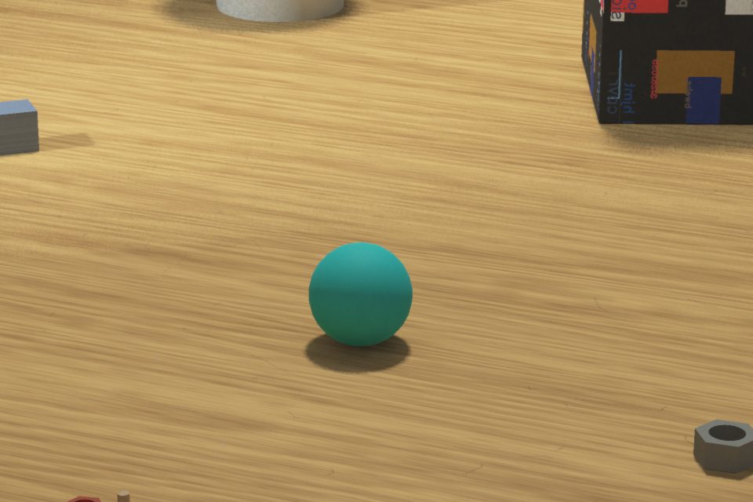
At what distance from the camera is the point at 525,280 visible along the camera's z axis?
0.789 metres

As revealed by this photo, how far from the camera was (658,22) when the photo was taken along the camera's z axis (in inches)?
36.82

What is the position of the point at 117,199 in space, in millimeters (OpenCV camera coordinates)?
(-96, -19, 863)

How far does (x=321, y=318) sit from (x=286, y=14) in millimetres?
394

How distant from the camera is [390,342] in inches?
29.07

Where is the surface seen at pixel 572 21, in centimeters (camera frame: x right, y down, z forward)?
(9.3, -10.8, 109.9)

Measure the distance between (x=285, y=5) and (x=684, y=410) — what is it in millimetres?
453

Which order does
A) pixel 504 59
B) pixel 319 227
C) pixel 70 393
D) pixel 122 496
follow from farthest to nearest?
pixel 504 59 > pixel 319 227 > pixel 70 393 > pixel 122 496

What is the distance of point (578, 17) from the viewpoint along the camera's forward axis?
43.54 inches

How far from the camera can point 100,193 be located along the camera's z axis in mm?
869

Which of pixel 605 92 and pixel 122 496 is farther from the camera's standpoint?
pixel 605 92

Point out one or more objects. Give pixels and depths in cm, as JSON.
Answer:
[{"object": "nut", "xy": [724, 445], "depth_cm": 65.0}]

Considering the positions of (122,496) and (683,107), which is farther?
(683,107)

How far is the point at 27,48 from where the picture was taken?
105.2 centimetres

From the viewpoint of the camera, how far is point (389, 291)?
71.9cm

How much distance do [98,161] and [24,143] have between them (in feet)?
0.104

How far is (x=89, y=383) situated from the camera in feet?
2.320
